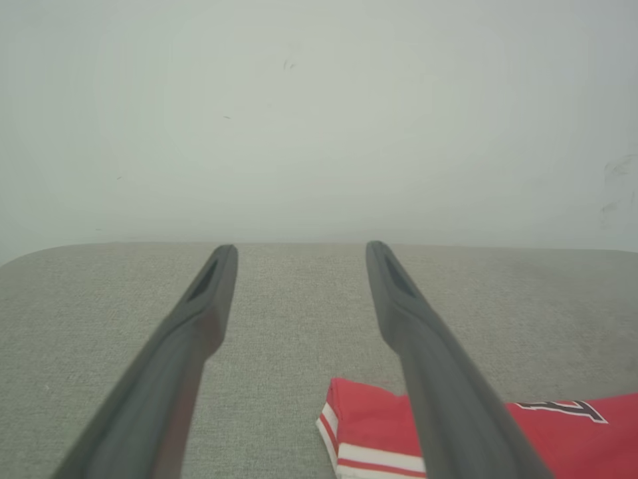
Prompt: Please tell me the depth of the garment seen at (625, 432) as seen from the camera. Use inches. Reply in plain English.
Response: Around 9.6 inches.

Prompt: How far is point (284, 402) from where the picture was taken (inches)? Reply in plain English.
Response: Somewhere near 10.4 inches.

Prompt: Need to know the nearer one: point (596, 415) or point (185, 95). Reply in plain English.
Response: Pretty sure it's point (596, 415).

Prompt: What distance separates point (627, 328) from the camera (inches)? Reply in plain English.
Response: About 14.5 inches from the camera.

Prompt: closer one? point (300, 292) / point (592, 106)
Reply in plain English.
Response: It's point (300, 292).

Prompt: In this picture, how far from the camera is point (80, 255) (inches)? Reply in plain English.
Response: Somewhere near 18.5 inches.

